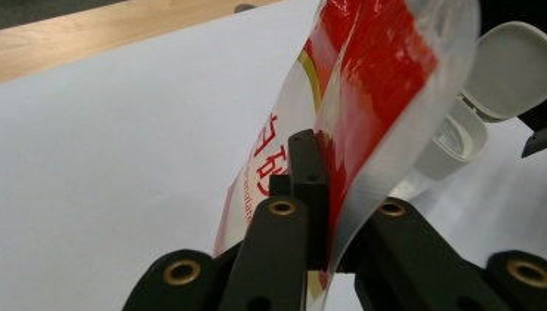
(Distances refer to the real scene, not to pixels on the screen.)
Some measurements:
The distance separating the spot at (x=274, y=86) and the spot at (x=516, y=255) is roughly 338 millimeters.
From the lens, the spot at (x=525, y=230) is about 383 millimeters away.
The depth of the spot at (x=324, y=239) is 86 millimeters.
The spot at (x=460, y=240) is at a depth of 346 millimeters.
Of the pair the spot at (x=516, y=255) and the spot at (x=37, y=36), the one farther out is the spot at (x=37, y=36).
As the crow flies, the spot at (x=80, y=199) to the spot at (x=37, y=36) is 206 millimeters.
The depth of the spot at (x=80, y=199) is 251 millimeters.
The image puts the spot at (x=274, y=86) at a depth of 379 millimeters.
